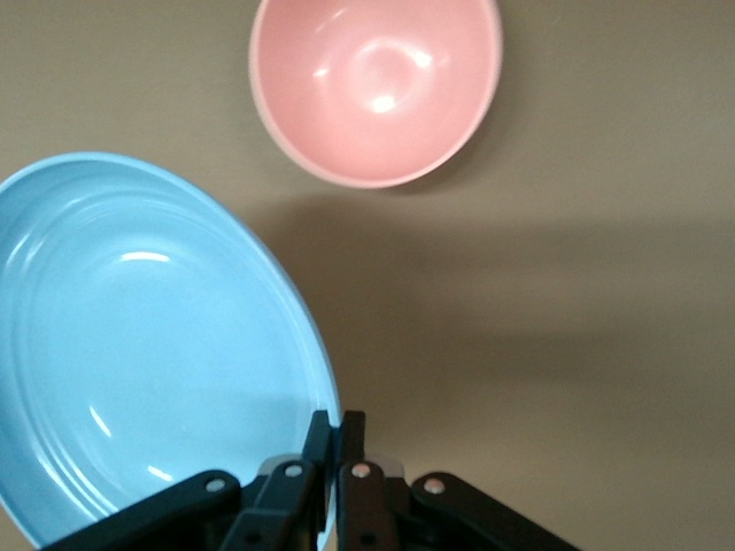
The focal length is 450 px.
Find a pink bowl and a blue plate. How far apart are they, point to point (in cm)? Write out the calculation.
Pink bowl: pixel (371, 91), depth ≈ 28.2 cm
Blue plate: pixel (164, 358), depth ≈ 17.4 cm
Offset across the image ≈ 17.1 cm
Depth offset = 28.2 - 17.4 = 10.8 cm
Total distance = √(offset across the image² + depth offset²) = √(17.1² + 10.8²) = 20.2 cm
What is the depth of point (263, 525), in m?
0.088
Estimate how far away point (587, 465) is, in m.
0.328
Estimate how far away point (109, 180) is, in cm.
15.1
